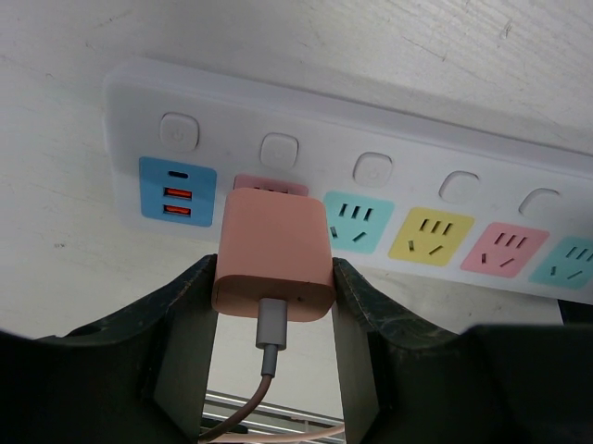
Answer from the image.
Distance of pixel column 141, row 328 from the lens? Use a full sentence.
Pixel column 141, row 328 lies at roughly 7.5 centimeters from the camera.
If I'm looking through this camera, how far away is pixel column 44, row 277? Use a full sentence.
Pixel column 44, row 277 appears at a camera distance of 24.9 centimeters.
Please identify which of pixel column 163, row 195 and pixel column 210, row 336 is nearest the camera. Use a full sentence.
Looking at pixel column 163, row 195 and pixel column 210, row 336, the camera sits closer to pixel column 210, row 336.
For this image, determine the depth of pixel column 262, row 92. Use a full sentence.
Pixel column 262, row 92 has a depth from the camera of 15.7 centimeters.
